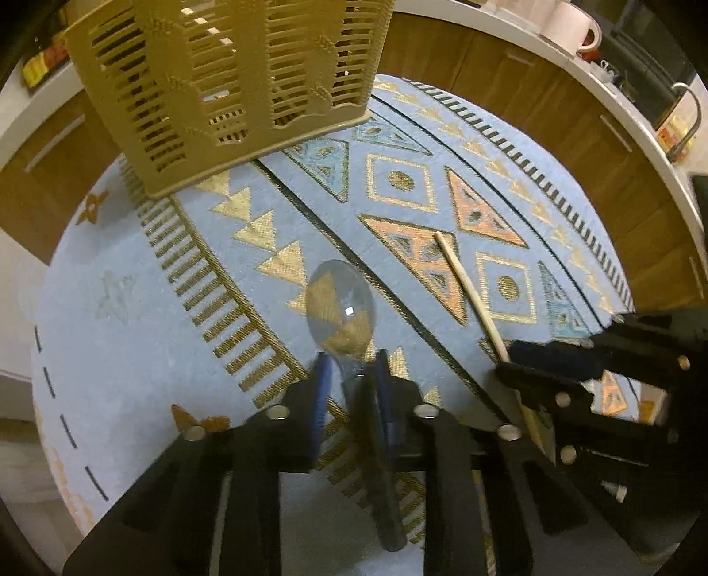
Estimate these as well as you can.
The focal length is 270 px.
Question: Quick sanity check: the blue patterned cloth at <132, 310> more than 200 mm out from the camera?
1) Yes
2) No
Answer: 2

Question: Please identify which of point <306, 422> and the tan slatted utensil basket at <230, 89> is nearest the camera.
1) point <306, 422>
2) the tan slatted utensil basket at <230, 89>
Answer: 1

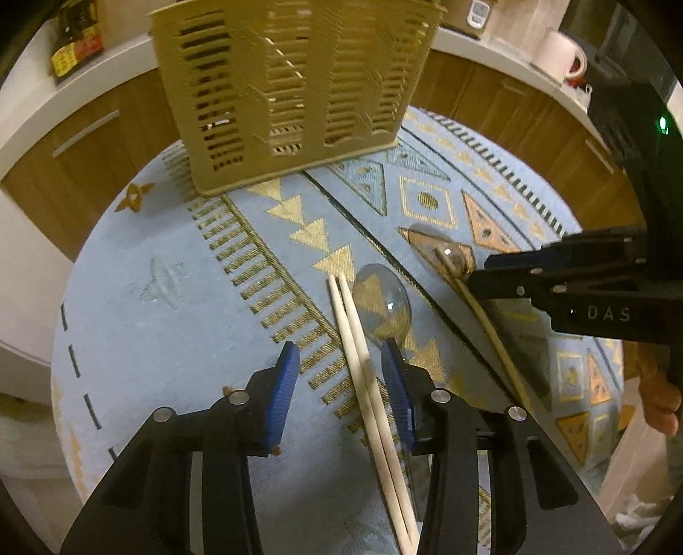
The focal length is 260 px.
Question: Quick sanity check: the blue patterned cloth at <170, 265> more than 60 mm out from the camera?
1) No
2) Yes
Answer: 2

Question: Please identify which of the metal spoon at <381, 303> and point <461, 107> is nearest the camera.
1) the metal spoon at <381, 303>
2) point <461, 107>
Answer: 1

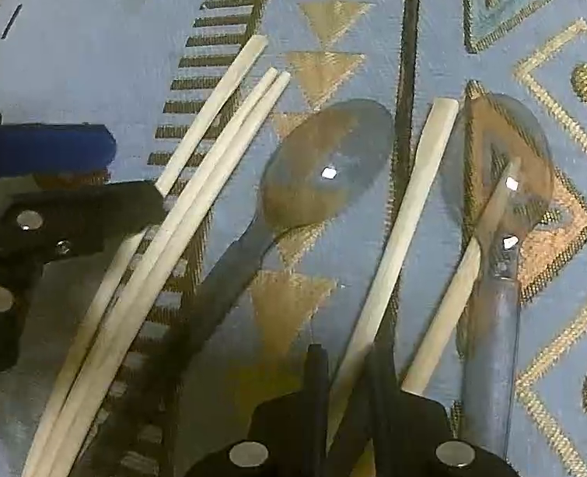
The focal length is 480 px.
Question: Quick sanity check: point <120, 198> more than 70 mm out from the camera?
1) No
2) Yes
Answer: 2

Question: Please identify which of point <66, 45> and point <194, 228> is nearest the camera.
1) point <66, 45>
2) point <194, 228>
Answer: 2

